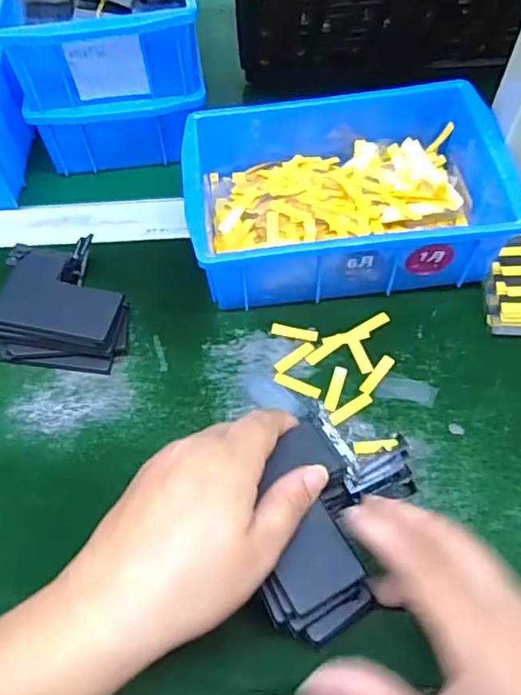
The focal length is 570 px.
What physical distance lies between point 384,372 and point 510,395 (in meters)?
0.08

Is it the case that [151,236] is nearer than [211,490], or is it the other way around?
[211,490]

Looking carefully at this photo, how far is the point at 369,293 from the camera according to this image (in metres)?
0.39

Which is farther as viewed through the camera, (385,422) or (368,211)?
(368,211)

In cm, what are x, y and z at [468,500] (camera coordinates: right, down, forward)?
(11.4, 8.5, 31.9)

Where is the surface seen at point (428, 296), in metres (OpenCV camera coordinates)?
(0.113, -0.034, 0.389)

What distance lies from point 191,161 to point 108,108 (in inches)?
3.49

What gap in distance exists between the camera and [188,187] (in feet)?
1.20

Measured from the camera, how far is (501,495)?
1.053 feet

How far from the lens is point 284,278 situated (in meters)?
0.36

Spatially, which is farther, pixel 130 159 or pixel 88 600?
pixel 130 159

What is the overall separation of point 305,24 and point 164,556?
400mm

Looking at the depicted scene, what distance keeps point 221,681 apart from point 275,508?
9.8 cm

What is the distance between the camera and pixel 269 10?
420mm

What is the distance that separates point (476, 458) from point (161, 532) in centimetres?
19.7

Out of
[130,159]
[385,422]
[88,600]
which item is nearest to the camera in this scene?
[88,600]

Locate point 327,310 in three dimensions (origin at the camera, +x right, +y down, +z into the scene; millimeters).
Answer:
(45, -24, 384)

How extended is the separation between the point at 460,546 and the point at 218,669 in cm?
13.1

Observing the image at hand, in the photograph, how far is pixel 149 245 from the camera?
41.6 centimetres

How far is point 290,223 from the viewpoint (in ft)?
1.27

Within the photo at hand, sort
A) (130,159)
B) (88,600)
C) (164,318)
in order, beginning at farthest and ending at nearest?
(130,159)
(164,318)
(88,600)

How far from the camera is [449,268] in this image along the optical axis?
36.9 cm

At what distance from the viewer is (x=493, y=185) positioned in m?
0.37
